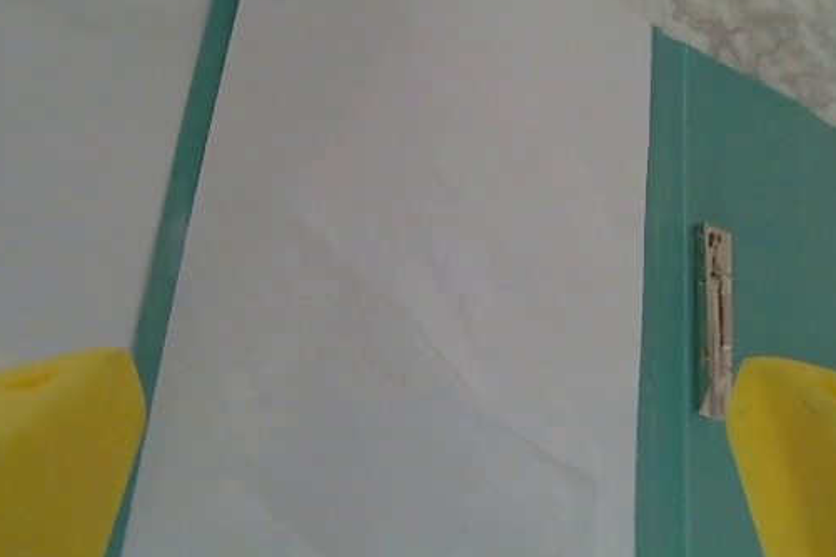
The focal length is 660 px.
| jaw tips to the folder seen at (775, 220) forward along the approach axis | 26.6 cm |
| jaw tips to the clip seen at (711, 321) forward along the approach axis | 18.8 cm |
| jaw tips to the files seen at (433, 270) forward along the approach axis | 13.7 cm |
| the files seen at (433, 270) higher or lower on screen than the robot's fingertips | higher |
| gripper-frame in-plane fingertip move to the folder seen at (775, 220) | right: 20.3 cm, down: 14.0 cm |
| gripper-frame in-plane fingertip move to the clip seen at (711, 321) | right: 13.9 cm, down: 15.1 cm |
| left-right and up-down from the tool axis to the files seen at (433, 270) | left: 0.2 cm, down: 8.2 cm |
